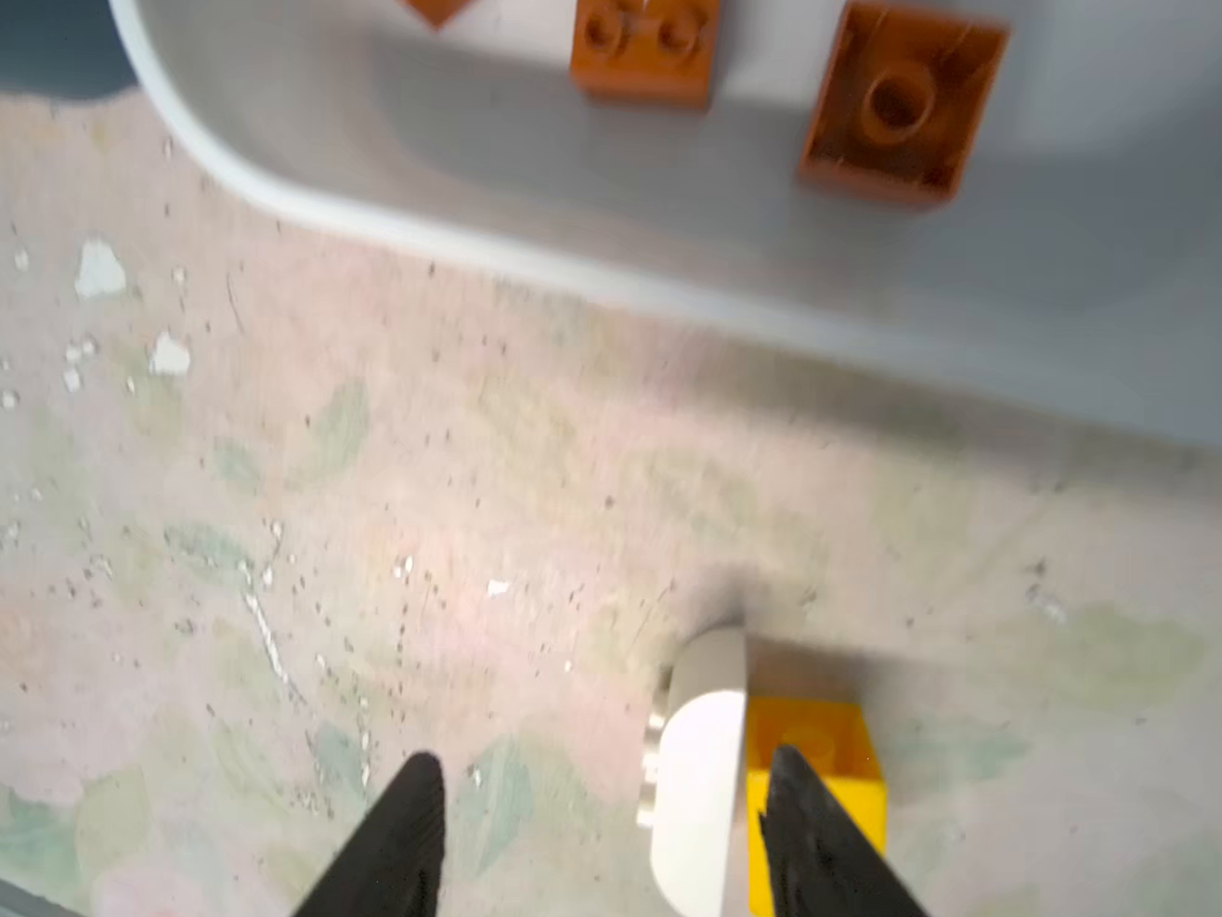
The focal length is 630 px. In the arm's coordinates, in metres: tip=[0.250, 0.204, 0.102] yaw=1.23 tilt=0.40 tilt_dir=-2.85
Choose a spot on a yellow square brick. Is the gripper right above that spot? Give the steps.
Yellow square brick: at (824, 729)
Going straight down, the gripper lands at: (662, 564)
Error right in the image ≈ 0.044 m
Error up in the image ≈ -0.034 m
Image right, in the arm's axes = (cos(yaw), sin(yaw)) = (cos(1.23), sin(1.23)) = (0.334, 0.942)
Image up, in the arm's axes = (-sin(yaw), cos(yaw)) = (-0.942, 0.334)
Move = error right × image right + error up × image up = 0.044 × (0.334, 0.942) + (-0.034) × (-0.942, 0.334) = (0.047, 0.030) m
Target = tip + move = (0.250, 0.204) + (0.047, 0.030) = (0.297, 0.234) m
Length of the move = √(0.047² + 0.030²) = 0.056 m
Lined up (within 0.02 m)? 0.056 ≥ 0.02, so no
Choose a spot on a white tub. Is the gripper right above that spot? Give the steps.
White tub: at (1195, 261)
Going straight down, the gripper lands at: (662, 564)
Error right in the image ≈ 0.117 m
Error up in the image ≈ 0.078 m
Image right, in the arm's axes = (cos(yaw), sin(yaw)) = (cos(1.23), sin(1.23)) = (0.334, 0.942)
Image up, in the arm's axes = (-sin(yaw), cos(yaw)) = (-0.942, 0.334)
Move = error right × image right + error up × image up = 0.117 × (0.334, 0.942) + 0.078 × (-0.942, 0.334) = (-0.034, 0.136) m
Target = tip + move = (0.250, 0.204) + (-0.034, 0.136) = (0.216, 0.340) m
Length of the move = √((-0.034)² + 0.136²) = 0.140 m
Lined up (within 0.02 m)? 0.140 ≥ 0.02, so no
